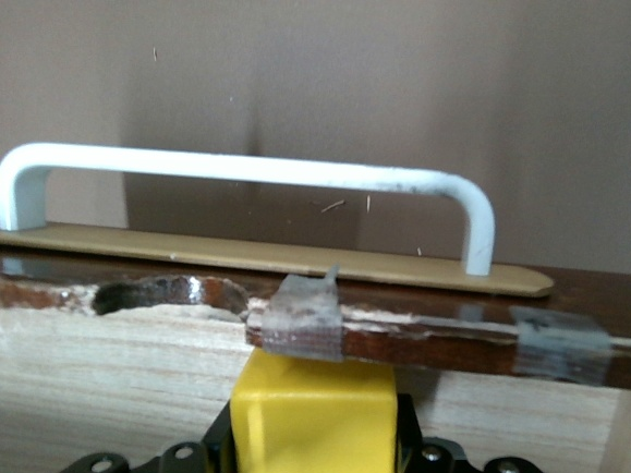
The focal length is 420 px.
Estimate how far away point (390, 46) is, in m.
0.256
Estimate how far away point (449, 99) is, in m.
0.260
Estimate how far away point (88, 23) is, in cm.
27.5
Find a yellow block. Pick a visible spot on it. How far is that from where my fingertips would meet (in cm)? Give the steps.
Where the fingertips would meet: pixel (323, 416), depth ≈ 16.4 cm
Yellow block: pixel (314, 441), depth ≈ 12.8 cm
Ahead = object depth - fingertip depth = 12.8 - 16.4 = -3.6 cm
Right of the fingertips ≈ -0.1 cm
Down from the fingertips ≈ -0.5 cm
Distance = √(ahead² + right² + down²) = √((-3.6)² + (-0.1)² + (-0.5)²) = 3.6 cm
